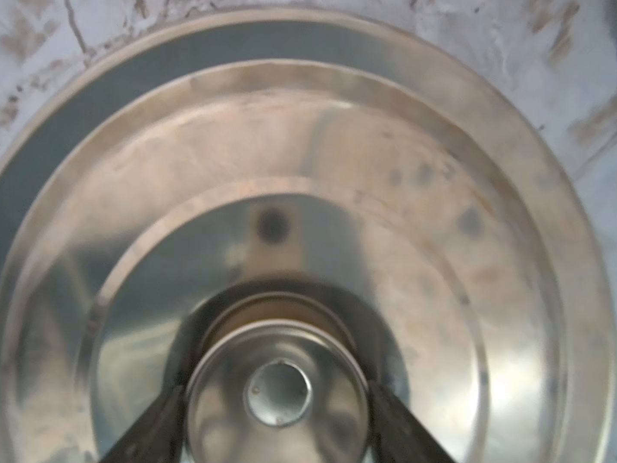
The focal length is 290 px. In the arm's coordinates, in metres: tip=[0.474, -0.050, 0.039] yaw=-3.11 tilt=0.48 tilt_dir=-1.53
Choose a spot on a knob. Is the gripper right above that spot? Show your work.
Knob: pixel (278, 395)
Where the gripper would land: (280, 400)
Error right in the image ≈ -0.001 m
Error up in the image ≈ 0.005 m
Image right, in the arm's axes = (cos(yaw), sin(yaw)) = (cos(-3.11), sin(-3.11)) = (-1.000, -0.032)
Image up, in the arm's axes = (-sin(yaw), cos(yaw)) = (0.032, -1.000)
Move = error right × image right + error up × image up = -0.001 × (-1.000, -0.032) + 0.005 × (0.032, -1.000) = (0.001, -0.005) m
New position = tip + move = (0.474, -0.050) + (0.001, -0.005) = (0.475, -0.055) m
Distance to move = √(0.001² + (-0.005)²) = 0.005 m
Lined up (within 0.02 m)? 0.005 < 0.02, so yes
